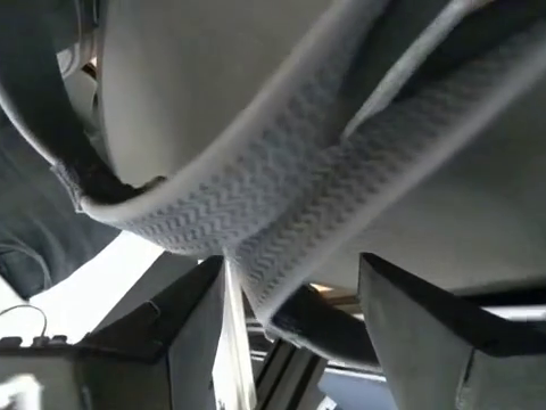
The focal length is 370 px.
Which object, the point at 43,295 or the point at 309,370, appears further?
the point at 43,295

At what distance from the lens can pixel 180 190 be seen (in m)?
0.081

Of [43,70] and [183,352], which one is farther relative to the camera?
[43,70]

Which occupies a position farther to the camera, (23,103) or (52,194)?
(52,194)

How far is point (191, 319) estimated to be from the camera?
0.068 meters

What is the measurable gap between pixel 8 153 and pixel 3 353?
1.573 feet

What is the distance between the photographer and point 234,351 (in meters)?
0.204

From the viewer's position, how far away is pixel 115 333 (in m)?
0.059

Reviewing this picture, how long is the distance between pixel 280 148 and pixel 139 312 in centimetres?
4.3

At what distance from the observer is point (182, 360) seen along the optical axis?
0.064m

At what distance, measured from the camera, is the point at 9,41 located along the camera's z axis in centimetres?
9.5

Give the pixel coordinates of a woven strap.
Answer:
(265, 216)

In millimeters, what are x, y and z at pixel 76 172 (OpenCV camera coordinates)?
(-57, -9, 103)

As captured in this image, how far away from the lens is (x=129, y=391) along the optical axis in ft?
0.145

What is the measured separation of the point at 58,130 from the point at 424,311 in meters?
0.109

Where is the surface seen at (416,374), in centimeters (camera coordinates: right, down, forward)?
(2.9, 3.4, 7.5)

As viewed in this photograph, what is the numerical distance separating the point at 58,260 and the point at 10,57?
1.526 ft

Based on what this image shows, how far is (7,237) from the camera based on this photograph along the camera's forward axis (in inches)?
17.08
